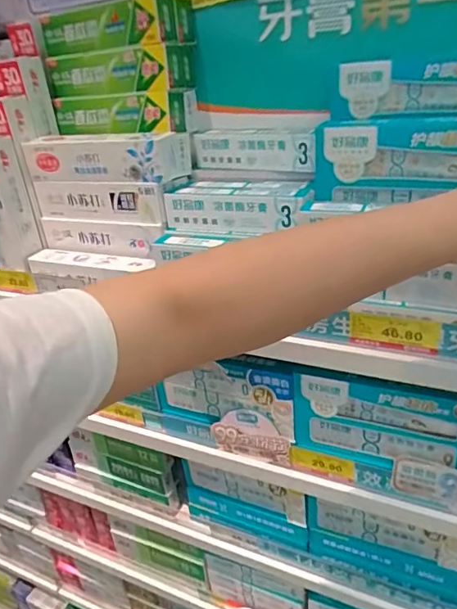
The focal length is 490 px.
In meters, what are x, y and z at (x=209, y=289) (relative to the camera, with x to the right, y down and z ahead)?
(-0.015, -0.011, 0.371)

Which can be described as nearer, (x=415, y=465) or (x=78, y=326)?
(x=78, y=326)

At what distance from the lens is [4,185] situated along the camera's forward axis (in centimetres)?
71.0

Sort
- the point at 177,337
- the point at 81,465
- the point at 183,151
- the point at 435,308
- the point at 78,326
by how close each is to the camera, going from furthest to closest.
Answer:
the point at 81,465 > the point at 183,151 > the point at 435,308 > the point at 177,337 > the point at 78,326

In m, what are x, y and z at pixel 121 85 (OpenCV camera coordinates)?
(-0.157, -0.322, 0.723)

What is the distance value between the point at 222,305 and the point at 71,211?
1.480 ft

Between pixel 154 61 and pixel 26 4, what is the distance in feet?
1.835

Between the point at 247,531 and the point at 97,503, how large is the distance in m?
0.315

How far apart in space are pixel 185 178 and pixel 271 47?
21.5 centimetres

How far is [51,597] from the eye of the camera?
131.3 cm

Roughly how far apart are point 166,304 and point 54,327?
97 millimetres

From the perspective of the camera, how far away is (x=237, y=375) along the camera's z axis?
2.192 ft

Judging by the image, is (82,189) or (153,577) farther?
(153,577)

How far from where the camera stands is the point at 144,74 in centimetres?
68.3

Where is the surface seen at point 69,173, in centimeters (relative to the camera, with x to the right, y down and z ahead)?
(-23.2, -19.1, 70.8)

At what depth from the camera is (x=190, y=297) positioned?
372mm

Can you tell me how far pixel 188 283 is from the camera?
1.211 ft

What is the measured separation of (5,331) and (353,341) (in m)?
0.386

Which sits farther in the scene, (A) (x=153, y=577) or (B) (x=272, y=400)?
(A) (x=153, y=577)

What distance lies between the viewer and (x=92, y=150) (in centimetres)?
67.5

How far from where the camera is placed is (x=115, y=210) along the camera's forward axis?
2.302 ft

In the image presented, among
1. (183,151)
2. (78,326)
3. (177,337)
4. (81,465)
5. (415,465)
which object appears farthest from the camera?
(81,465)

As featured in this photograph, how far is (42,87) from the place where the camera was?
0.768m
